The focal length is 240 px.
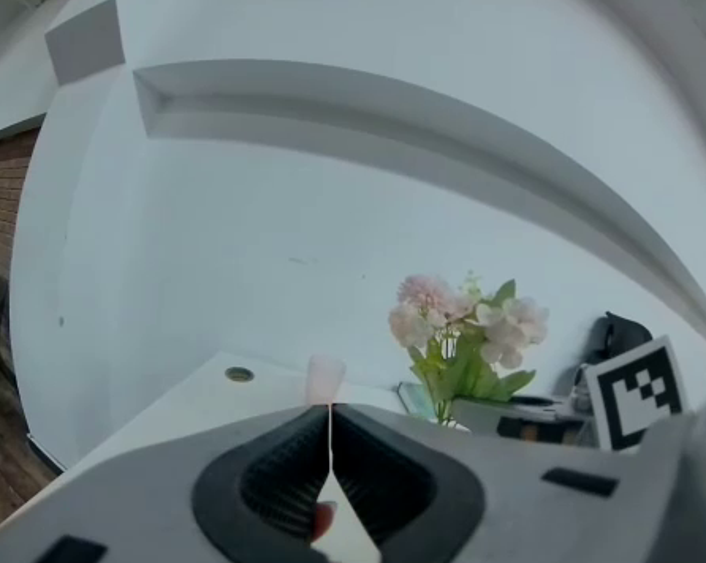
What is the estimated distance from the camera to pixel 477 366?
208 mm

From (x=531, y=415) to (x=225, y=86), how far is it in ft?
2.870

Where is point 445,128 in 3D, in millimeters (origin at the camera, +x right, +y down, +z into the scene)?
(258, -410, 570)

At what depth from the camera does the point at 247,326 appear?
58.6 centimetres

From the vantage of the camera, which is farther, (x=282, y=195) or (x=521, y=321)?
(x=282, y=195)

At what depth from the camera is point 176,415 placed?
0.293 meters

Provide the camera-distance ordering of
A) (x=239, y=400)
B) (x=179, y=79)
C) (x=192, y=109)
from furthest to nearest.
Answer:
(x=192, y=109), (x=179, y=79), (x=239, y=400)

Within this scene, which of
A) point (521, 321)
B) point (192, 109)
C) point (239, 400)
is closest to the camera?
point (521, 321)

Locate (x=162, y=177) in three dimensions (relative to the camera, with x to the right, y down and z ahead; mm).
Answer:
(-552, -311, 539)

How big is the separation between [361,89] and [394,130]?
0.150 metres

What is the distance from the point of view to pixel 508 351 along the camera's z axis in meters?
0.185

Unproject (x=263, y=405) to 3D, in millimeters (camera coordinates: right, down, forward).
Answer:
(-167, 240, 405)

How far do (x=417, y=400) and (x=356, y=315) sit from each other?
255 millimetres

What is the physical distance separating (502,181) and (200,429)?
92.2 centimetres

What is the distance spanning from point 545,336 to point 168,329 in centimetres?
80.5

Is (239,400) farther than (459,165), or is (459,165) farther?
(459,165)

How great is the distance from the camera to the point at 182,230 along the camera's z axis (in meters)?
0.555

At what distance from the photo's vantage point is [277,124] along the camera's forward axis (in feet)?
1.846

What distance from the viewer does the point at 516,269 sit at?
0.646 meters

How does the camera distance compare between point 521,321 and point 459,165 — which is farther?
point 459,165

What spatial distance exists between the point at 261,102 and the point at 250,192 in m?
0.280

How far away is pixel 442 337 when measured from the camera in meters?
0.218

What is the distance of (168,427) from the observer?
10.27 inches
